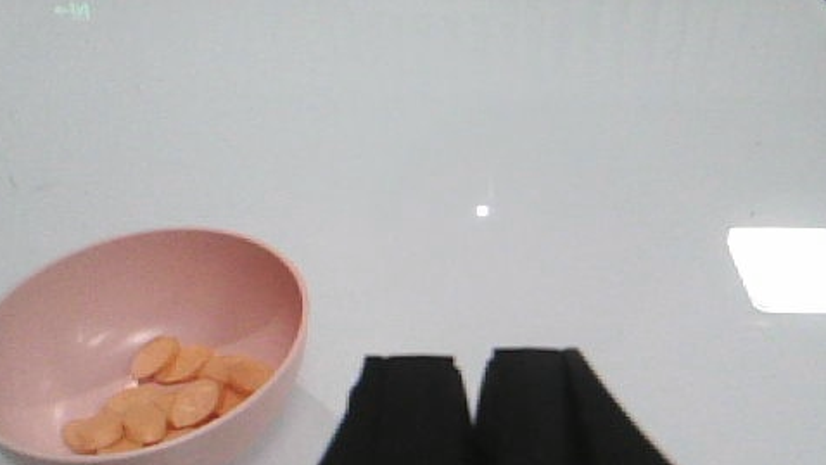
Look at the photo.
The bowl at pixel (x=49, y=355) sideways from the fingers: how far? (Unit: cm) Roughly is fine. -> left 18 cm
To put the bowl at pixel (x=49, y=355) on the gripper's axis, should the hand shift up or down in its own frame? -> down
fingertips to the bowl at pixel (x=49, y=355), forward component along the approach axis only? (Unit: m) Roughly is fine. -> around 0.23 m
